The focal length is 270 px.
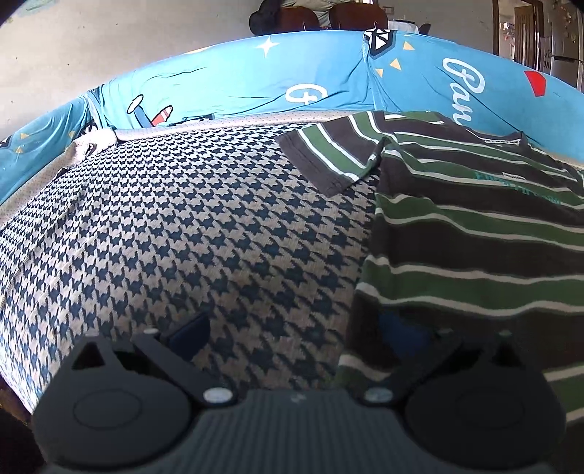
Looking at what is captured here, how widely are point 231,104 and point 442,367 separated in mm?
563

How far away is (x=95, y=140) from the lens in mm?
517

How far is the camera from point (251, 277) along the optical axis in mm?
199

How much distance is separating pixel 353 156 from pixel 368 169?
4.2 cm

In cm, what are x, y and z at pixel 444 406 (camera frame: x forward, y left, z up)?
(5.1, -3.6, -3.8)

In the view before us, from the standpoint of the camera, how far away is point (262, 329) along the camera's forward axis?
0.542 feet

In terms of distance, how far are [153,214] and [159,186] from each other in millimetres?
70

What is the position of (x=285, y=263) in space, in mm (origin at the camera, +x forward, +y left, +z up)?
(208, 9, -9)

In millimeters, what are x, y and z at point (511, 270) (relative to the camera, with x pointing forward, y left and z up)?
(170, -172, -15)

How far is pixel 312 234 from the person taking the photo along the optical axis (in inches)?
9.10

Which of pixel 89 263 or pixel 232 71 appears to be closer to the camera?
pixel 89 263

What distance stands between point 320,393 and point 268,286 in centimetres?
13.3

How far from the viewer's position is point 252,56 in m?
0.431

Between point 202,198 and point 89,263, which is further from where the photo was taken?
point 202,198

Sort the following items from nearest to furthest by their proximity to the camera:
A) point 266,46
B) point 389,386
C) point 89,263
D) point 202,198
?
point 389,386
point 89,263
point 202,198
point 266,46

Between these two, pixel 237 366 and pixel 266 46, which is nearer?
pixel 237 366

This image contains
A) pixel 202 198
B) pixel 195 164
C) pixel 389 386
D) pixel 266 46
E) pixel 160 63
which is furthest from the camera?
pixel 160 63

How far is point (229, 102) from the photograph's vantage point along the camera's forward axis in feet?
1.589

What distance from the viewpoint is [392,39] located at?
362 millimetres

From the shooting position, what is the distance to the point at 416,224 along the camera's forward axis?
0.217 metres

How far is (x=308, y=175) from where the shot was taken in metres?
0.294

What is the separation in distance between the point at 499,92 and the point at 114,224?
25.96 inches

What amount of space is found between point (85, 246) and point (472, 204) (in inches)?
16.52
